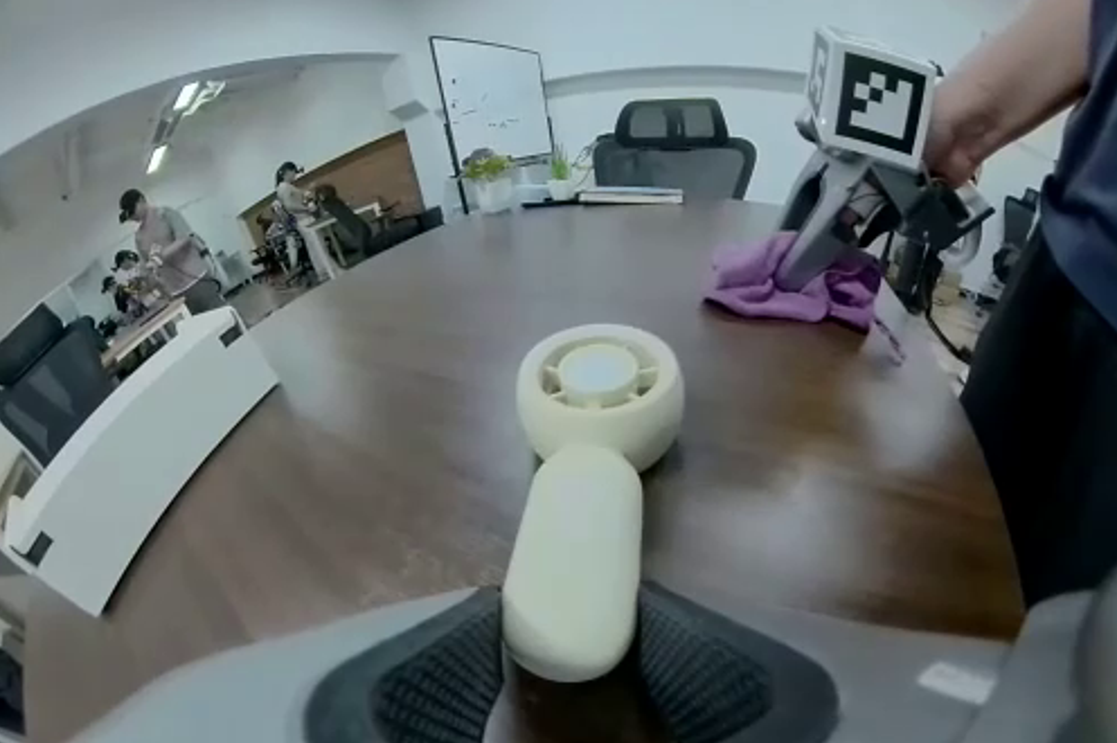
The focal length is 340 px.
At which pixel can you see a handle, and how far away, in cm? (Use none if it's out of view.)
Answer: (575, 564), 9.2cm
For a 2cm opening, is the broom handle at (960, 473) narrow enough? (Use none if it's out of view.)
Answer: none
